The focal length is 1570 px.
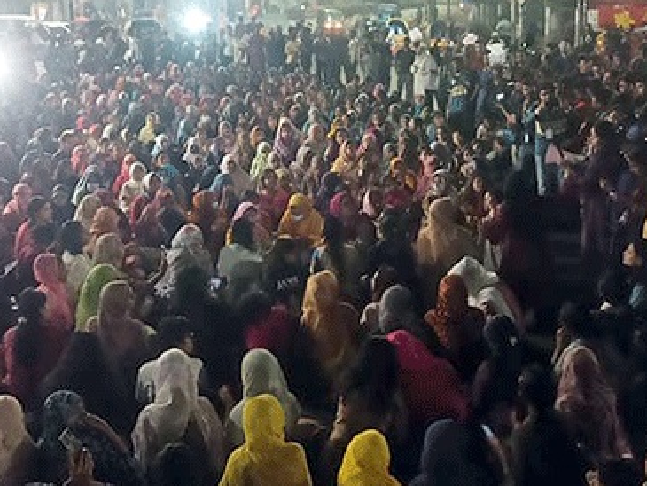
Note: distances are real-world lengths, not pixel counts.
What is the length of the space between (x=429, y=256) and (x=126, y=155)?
18.9ft

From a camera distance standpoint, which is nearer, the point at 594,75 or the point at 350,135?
the point at 350,135

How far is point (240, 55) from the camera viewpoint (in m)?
35.2

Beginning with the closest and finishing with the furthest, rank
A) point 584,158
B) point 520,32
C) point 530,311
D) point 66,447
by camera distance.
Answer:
point 66,447
point 530,311
point 584,158
point 520,32

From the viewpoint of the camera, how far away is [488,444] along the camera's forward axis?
7760mm

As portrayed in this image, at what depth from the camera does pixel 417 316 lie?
983 cm

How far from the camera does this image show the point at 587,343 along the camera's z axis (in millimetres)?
8819

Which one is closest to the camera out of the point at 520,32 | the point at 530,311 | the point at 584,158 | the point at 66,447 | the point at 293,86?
the point at 66,447

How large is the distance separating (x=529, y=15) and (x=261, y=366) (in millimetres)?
43438

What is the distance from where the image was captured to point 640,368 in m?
8.91

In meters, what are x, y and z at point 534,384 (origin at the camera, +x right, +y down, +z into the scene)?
(1.00, 0.67, 7.42)

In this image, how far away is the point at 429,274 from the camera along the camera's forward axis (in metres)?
11.6

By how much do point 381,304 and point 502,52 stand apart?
75.1 feet

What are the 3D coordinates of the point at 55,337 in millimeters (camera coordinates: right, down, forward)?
(-1640, 581, 9579)

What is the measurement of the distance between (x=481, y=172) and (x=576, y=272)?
84.7 inches

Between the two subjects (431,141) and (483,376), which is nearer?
(483,376)

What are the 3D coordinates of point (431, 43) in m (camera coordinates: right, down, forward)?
(2.30, -4.25, 33.56)

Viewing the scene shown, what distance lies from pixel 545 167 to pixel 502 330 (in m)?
6.99

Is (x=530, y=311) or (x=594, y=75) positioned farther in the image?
(x=594, y=75)

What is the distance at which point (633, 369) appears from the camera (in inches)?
351

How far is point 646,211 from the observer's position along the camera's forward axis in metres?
12.9

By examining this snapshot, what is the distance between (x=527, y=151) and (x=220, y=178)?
322 cm

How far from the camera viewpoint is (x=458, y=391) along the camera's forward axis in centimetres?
885
